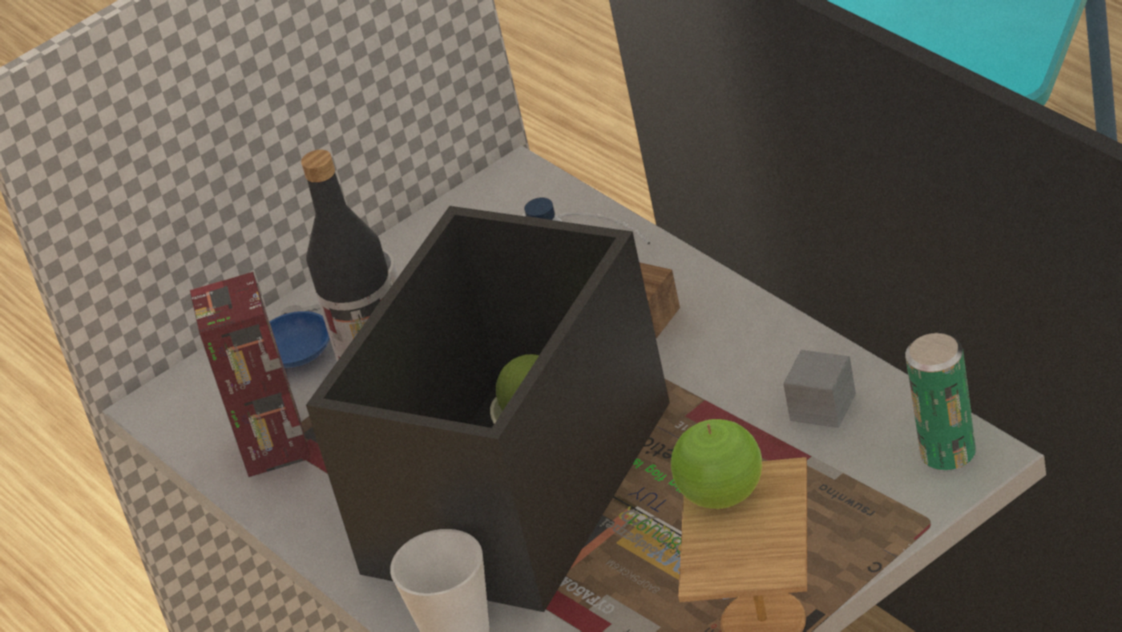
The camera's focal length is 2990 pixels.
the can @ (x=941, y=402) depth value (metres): 2.78
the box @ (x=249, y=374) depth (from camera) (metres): 2.95
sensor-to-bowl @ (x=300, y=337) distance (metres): 3.18
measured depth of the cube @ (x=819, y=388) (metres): 2.89
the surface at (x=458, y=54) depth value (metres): 3.27
